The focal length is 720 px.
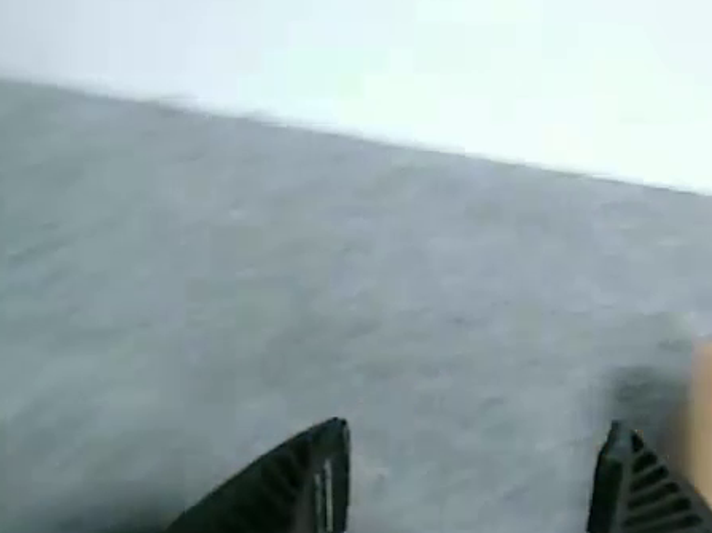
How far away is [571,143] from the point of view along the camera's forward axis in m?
0.429

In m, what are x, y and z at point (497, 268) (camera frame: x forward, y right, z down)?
(0.331, 0.066, 0.001)

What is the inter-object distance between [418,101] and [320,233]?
135 millimetres

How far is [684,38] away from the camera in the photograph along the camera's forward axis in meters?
0.380

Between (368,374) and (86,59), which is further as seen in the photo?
(86,59)

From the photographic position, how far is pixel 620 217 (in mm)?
373

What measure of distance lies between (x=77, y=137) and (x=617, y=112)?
0.304m

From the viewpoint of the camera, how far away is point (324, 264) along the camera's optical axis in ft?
1.073

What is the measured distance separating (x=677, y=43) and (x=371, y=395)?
265mm

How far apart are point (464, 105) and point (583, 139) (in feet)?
0.243

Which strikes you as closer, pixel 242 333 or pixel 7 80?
pixel 242 333

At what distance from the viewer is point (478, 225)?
0.360 meters

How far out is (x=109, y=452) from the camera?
0.778 feet

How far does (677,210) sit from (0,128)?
374mm

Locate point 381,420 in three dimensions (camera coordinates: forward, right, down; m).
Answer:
(0.252, 0.009, 0.055)

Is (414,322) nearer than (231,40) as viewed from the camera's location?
Yes

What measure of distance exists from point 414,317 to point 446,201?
0.099 m

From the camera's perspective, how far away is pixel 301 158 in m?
0.408

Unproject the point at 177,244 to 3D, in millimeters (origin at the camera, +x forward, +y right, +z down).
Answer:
(335, -81, -10)

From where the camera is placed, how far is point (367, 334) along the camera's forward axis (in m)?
0.290

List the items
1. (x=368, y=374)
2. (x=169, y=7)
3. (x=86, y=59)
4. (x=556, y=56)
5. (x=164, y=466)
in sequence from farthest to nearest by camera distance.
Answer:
1. (x=86, y=59)
2. (x=169, y=7)
3. (x=556, y=56)
4. (x=368, y=374)
5. (x=164, y=466)

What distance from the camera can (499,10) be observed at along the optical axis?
39.7 cm

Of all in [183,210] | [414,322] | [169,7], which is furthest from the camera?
[169,7]
